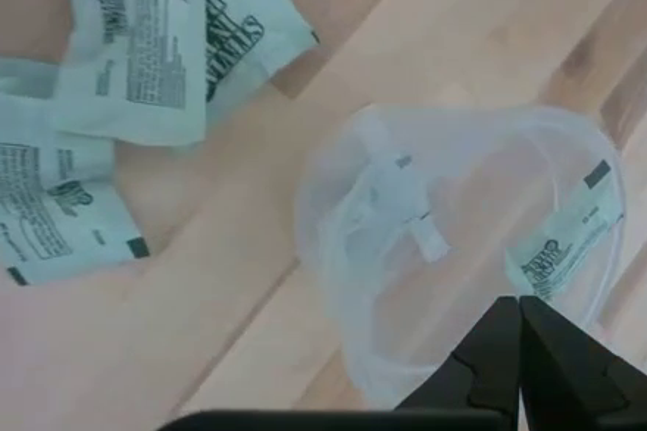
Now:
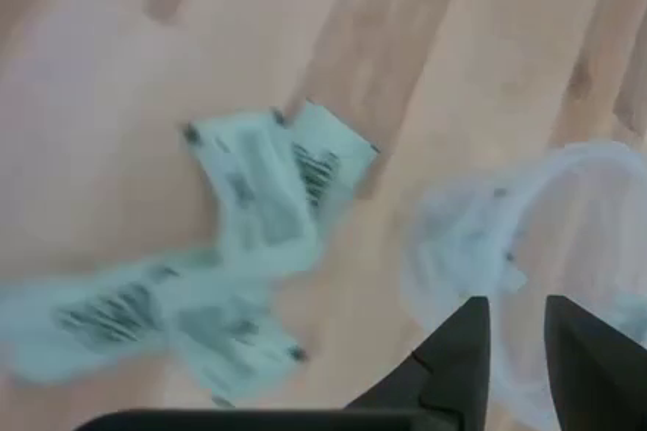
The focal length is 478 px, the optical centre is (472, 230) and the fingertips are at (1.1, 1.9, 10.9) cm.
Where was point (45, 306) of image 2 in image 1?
out of view
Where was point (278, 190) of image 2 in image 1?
[167, 36]
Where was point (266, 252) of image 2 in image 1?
[125, 106]
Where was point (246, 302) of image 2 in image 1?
[77, 157]
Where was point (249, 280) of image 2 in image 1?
[88, 132]
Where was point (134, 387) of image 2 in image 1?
out of view
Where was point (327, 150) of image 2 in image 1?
[249, 12]
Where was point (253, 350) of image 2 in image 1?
[74, 222]
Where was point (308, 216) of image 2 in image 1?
[202, 87]
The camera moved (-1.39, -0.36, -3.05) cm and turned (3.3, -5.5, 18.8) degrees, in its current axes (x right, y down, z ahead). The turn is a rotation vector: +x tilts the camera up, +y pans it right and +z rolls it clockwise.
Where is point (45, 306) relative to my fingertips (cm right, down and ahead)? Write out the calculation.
In image 1: out of view, so can't triangulate
Depth ~ 14.5 cm
Right of the camera ~ -13.2 cm
Down from the camera ~ 2.3 cm
Offset = (right, down, depth) - fingertips = (-13.2, 2.3, 14.5) - (1.1, 1.9, 10.9) = (-14.3, 0.4, 3.6) cm
Between the fingers? no
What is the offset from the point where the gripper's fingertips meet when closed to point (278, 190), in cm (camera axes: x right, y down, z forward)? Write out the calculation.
In image 1: (167, 36)
Lens distortion: small
Corrected for the turn = (167, 36) rotated by (-3.3, 5.5, -18.8) degrees = (194, 170)
Shift in x = 194 - 278 = -84 px
Pixels from centre = 194 - 472 = -278 px
Depth = (focal length * move right - pixels from centre * move ahead) / shift = (478 * (-1.39) - (-278) * (-3.05)) / (-84) = (-664.42 - 847.9) / (-84) = -1512.32 / (-84) = 18.0 cm
Right of the camera = (x - centre x) * depth / focal length = (278 - 472) * 18.0 / 478 = -7.3 cm
Down from the camera = (y - centre y) * depth / focal length = (190 - 230) * 18.0 / 478 = -1.5 cm
Offset = (right, down, depth) - fingertips = (-7.3, -1.5, 18.0) - (1.1, 1.9, 10.9) = (-8.4, -3.4, 7.1) cm
Between the fingers? no
